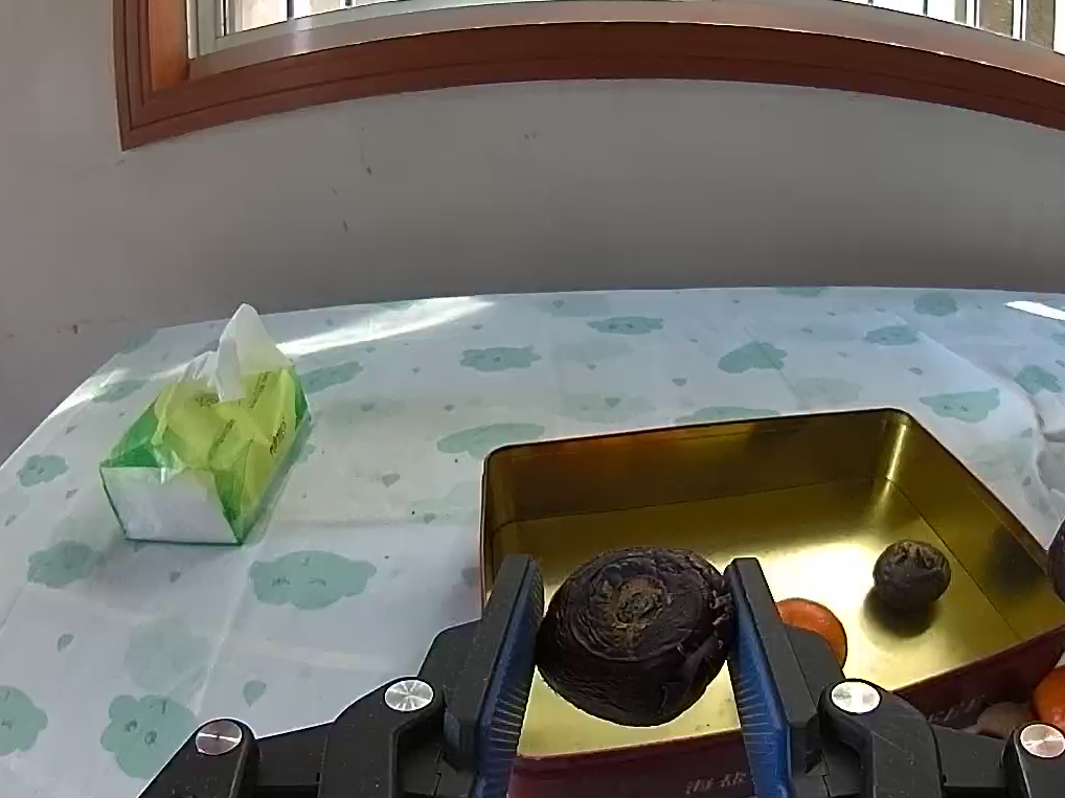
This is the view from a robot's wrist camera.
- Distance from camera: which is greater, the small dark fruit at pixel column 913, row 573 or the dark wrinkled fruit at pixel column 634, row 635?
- The small dark fruit.
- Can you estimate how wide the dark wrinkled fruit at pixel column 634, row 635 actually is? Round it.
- 0.03 metres.
